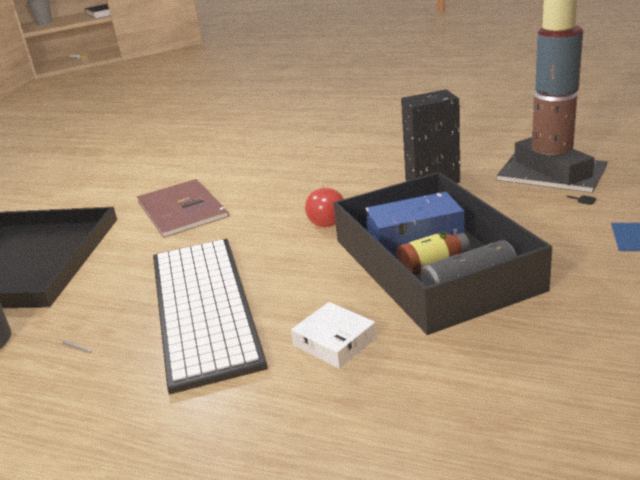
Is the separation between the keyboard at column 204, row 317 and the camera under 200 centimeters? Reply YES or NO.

YES.

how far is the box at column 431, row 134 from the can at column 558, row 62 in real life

~24.4 centimeters.

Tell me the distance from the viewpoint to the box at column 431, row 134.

~126.5 centimeters.

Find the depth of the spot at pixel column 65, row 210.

~134.7 centimeters.

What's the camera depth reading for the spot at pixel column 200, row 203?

~134.9 centimeters.

